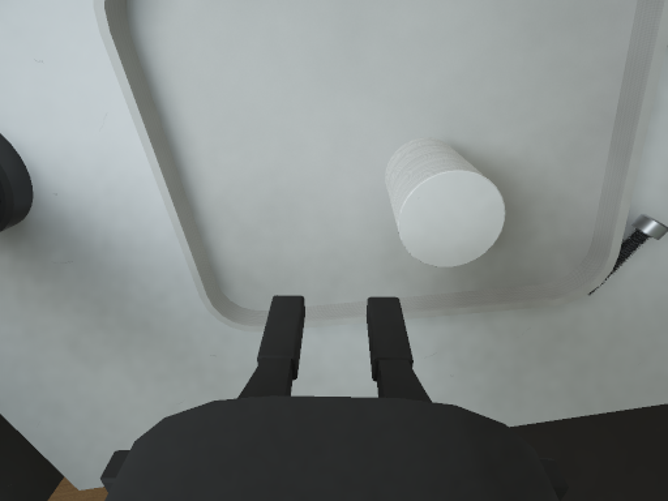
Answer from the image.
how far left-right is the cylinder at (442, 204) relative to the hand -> 4.9 centimetres to the right.
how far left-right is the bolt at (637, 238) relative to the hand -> 20.4 centimetres to the right.
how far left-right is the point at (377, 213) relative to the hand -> 2.8 centimetres to the right.
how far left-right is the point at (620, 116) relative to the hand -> 17.0 centimetres to the right.
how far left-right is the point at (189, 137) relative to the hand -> 9.8 centimetres to the left.
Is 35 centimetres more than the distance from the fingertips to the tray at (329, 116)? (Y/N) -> Y.
